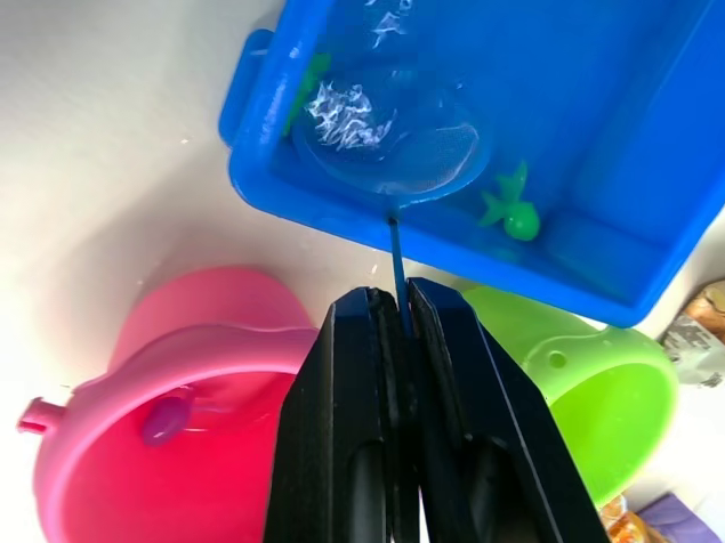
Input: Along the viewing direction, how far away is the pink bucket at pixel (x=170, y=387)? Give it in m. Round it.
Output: 0.12m
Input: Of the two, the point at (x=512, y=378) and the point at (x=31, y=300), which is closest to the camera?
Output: the point at (x=512, y=378)
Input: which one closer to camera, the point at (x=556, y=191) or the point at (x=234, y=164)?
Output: the point at (x=234, y=164)
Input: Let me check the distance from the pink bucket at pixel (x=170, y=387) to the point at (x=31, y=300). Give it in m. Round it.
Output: 0.11m
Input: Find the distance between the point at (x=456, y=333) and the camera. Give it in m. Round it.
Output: 0.07m
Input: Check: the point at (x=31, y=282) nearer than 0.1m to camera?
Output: no
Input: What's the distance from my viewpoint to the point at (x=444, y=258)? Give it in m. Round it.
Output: 0.15m
